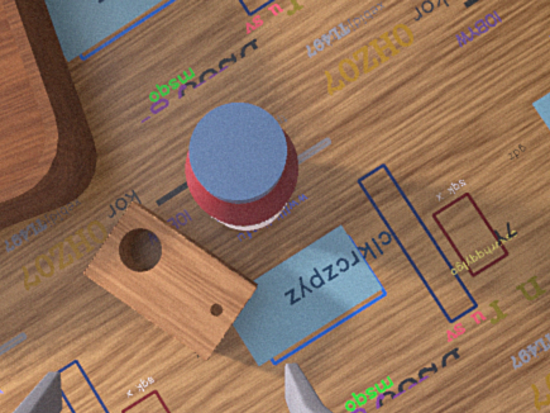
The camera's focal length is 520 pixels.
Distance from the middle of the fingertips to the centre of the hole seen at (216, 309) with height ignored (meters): 0.014
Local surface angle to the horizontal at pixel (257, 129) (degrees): 0
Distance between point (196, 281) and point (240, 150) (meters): 0.105
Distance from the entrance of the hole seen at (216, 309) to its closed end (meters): 0.004
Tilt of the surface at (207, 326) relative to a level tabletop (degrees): 0
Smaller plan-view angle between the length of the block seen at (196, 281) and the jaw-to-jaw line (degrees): 36
